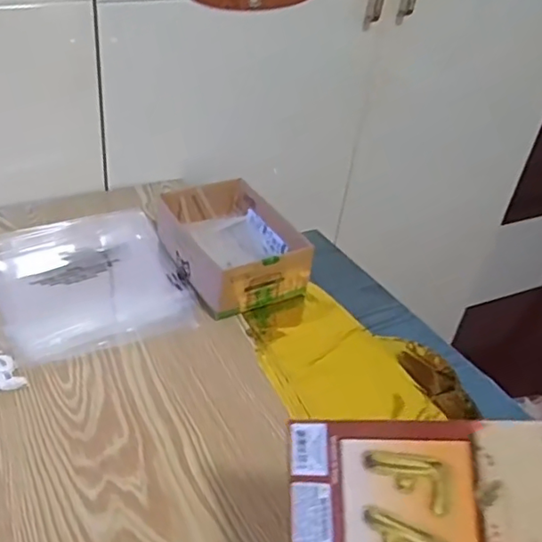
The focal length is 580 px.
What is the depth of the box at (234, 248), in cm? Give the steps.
Opposite edges: (173, 261), (294, 226)
Physical span ≈ 15.4 cm
Span in the image = √((294 - 173)² + (261 - 226)²) = 126 px
Distance = focal length × physical span / span in the image = 580 × 15.4 / 126 = 70.9 cm
